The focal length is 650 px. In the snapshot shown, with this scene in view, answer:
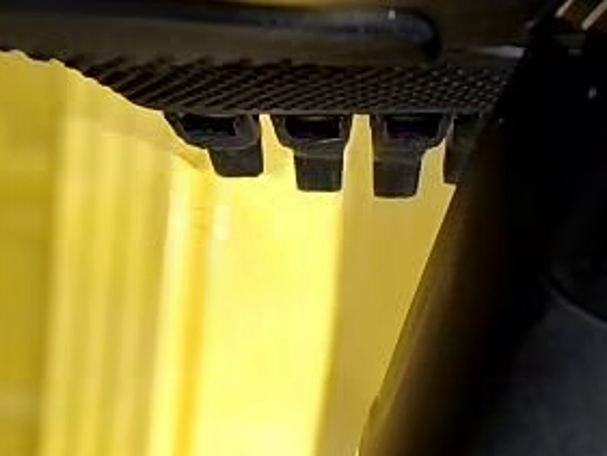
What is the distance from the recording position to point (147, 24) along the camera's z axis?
63 mm

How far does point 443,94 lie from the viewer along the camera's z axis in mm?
89

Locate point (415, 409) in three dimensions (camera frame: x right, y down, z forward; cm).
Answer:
(1.4, 2.2, 7.9)

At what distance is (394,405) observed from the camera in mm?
85

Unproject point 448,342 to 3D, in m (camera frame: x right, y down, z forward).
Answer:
(0.017, 0.013, 0.073)

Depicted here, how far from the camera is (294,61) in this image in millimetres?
72

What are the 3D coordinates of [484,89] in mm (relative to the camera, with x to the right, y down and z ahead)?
(24, -18, 84)

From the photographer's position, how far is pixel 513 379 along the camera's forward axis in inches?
2.62

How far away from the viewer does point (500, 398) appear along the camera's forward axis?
68 millimetres

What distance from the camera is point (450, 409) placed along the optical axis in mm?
73

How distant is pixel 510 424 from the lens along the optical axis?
6.8 cm

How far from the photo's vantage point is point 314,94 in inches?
3.57
